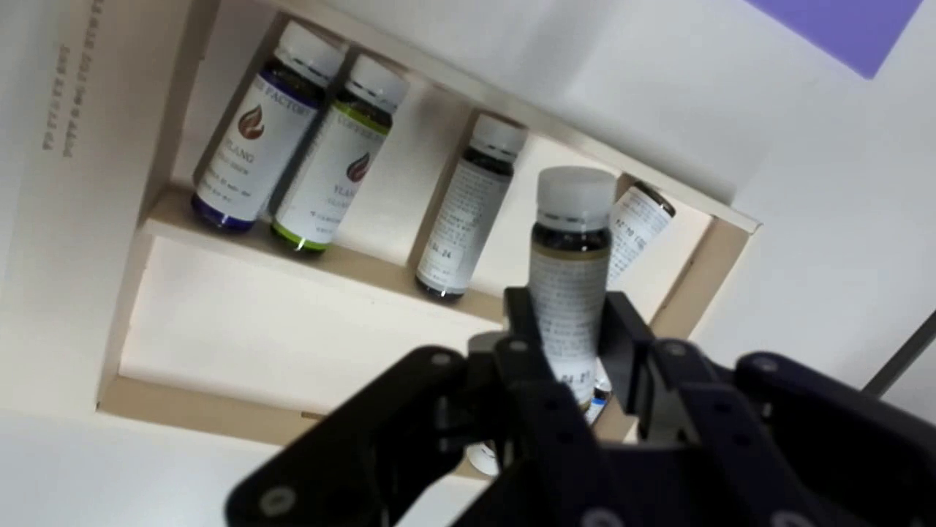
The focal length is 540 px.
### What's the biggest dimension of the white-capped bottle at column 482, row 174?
7.8 cm

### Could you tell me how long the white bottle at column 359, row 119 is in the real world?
7.6 cm

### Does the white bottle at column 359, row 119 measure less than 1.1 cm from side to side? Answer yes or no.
No

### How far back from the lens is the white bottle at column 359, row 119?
19.4 cm

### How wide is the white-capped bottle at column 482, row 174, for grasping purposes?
2.3 cm

